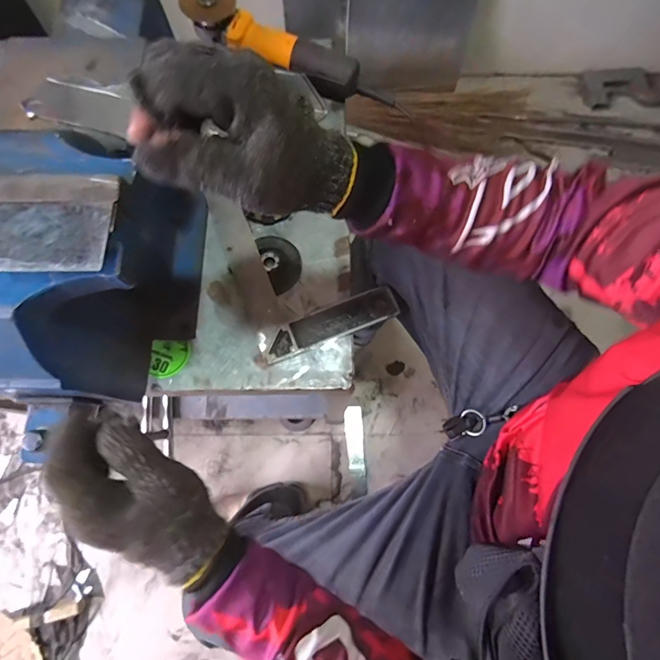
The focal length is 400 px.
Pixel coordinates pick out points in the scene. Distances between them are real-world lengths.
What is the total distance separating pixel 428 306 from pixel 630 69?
1513mm

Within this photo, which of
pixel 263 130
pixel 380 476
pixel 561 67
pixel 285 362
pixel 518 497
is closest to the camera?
pixel 263 130

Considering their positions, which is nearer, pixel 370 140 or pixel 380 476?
pixel 380 476

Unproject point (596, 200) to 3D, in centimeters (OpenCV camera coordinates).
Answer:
(20.0, -9.7, 29.4)

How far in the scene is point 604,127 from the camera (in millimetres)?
1298

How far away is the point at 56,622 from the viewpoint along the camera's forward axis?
2.832 feet

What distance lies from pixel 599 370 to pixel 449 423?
0.216m

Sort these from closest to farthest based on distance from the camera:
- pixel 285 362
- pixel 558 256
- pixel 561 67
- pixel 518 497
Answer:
pixel 558 256 → pixel 518 497 → pixel 285 362 → pixel 561 67

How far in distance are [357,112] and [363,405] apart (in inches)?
35.44

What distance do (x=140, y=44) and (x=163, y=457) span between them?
1.435 feet

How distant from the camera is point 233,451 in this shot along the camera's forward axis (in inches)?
39.38

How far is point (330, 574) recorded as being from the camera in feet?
1.480

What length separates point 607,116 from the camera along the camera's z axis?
1312 millimetres

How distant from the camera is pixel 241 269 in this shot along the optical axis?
0.546 meters

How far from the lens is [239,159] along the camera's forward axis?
0.228m

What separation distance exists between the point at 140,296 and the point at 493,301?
0.400 m

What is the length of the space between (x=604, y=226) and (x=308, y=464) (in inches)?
34.16

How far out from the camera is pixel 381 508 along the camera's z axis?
0.504m

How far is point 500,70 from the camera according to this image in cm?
146.5

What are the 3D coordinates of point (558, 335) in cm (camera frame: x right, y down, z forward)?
(27.1, 0.7, 46.8)

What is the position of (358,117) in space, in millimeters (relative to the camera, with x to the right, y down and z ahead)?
(90, -671, 1238)

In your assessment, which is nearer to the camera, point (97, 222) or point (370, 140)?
point (97, 222)

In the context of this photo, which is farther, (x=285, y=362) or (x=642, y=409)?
(x=285, y=362)
